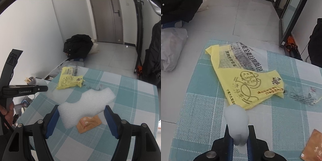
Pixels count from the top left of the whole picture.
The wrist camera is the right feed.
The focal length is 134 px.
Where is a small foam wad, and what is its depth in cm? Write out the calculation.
Position in the image: (237, 122)
Edges: (228, 132), (248, 125)
Size in pixels = √((248 − 228)² + (132 − 125)²) = 21 px
True size ≈ 1.6 cm
Depth = focal length × true size ÷ size in pixels = 134 × 1.6 ÷ 21 = 10.2 cm
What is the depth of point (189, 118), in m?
0.173
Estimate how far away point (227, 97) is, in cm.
19.0
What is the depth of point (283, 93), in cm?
22.7
